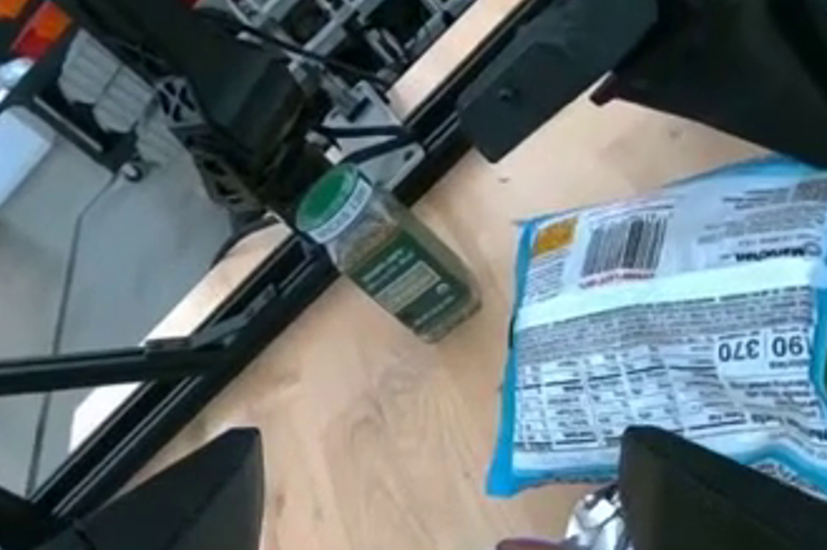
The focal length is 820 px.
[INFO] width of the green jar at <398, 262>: 5 cm.
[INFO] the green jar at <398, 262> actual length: 11 cm.
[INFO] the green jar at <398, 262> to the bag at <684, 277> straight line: 19 cm.
